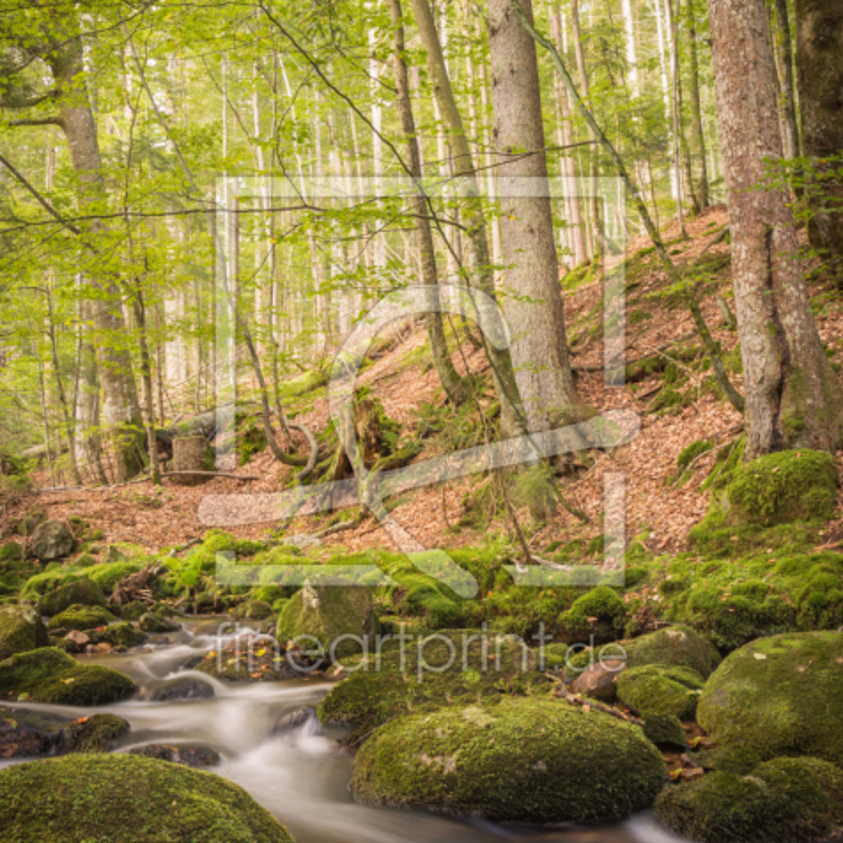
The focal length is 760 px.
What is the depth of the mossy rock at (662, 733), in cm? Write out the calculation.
Endpoints: (643, 731), (685, 731)
Physical size ~ 25.9 cm
Apparent size = 685 - 643 = 42 px
Depth = focal length * physical size / apparent size = 760 * 25.9 / 42 = 468.7 cm
